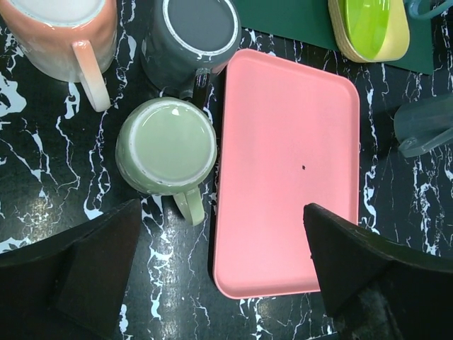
Could you estimate the x, y, z coordinates of the mug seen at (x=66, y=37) relative to the camera? I'd like them in cm, and the axes are x right, y down, z forward. (-12.1, -10.2, 20.5)
